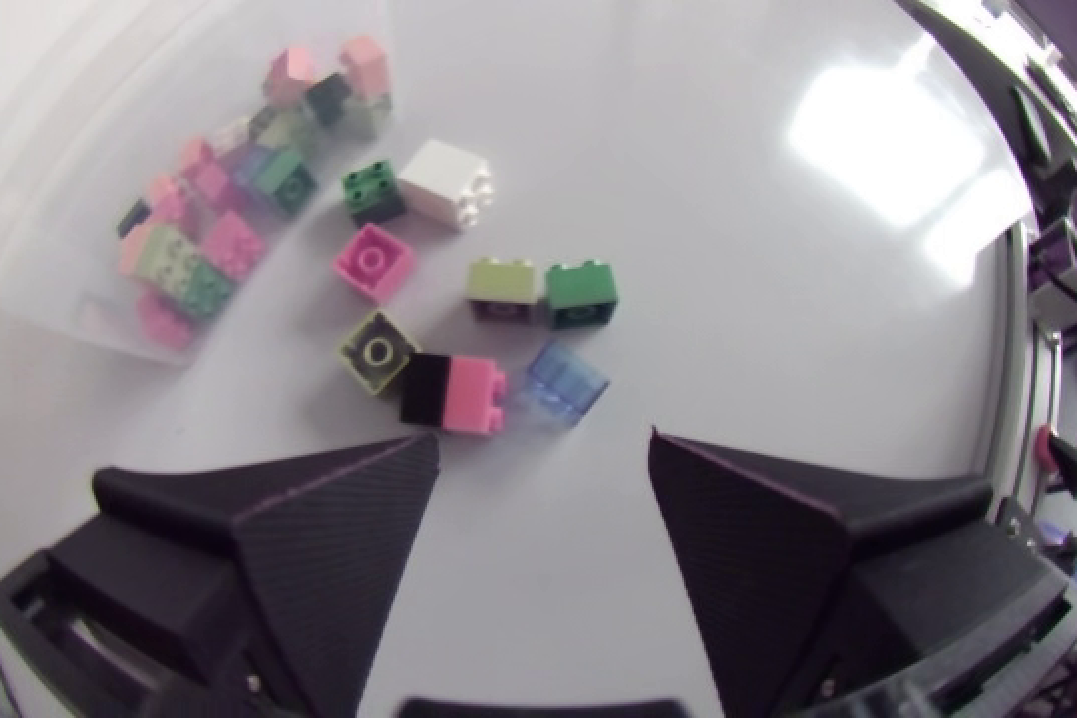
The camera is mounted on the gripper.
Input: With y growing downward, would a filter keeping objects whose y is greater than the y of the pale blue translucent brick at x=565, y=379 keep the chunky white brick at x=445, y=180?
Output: No
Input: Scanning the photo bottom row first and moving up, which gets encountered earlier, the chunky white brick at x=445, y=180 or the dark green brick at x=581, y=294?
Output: The dark green brick
